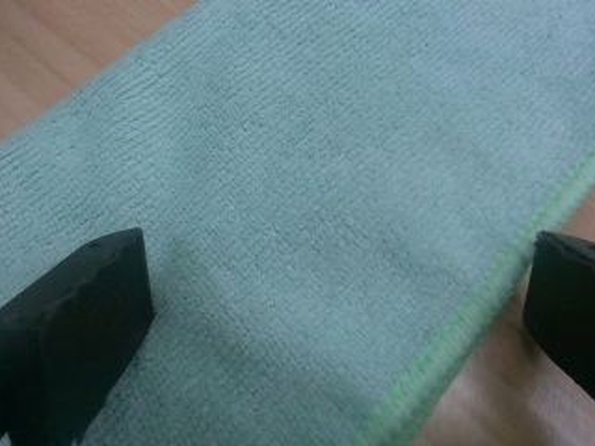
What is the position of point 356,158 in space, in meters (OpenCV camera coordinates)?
(0.014, -0.016, 0.099)

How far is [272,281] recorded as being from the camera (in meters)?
0.089

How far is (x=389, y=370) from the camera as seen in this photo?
0.081 meters

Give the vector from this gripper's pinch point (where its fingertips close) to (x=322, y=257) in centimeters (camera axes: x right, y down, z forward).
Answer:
(-0.4, 0.1, -2.1)

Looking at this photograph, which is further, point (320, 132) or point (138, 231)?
point (320, 132)

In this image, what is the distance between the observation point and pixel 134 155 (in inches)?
3.97

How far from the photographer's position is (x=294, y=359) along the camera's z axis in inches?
3.24

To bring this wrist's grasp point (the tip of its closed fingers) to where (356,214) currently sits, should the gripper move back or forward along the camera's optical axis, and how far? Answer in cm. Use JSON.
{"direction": "back", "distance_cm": 1.8}

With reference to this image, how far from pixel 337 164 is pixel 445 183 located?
26mm

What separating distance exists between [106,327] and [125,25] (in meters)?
0.116

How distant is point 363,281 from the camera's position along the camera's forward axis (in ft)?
0.291

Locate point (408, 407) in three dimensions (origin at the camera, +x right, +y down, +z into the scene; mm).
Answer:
(22, 36, 79)

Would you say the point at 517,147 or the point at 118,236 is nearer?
the point at 118,236

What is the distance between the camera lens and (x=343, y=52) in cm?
11.3

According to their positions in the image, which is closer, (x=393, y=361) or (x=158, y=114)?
(x=393, y=361)

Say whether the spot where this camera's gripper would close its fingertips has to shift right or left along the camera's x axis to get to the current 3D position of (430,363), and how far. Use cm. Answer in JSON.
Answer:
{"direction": "right", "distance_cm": 1.7}

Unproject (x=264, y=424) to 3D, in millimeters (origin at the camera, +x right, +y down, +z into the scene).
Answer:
(-6, 39, 79)

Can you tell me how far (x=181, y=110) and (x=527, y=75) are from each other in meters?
0.094

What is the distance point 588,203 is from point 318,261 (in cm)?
7.2

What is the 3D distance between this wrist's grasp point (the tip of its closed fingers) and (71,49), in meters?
0.110

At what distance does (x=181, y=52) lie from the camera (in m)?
0.115

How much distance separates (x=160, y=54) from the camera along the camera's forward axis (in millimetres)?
115

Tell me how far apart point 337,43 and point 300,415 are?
96 mm

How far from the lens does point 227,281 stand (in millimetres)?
89

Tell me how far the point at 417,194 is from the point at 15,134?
10.3cm
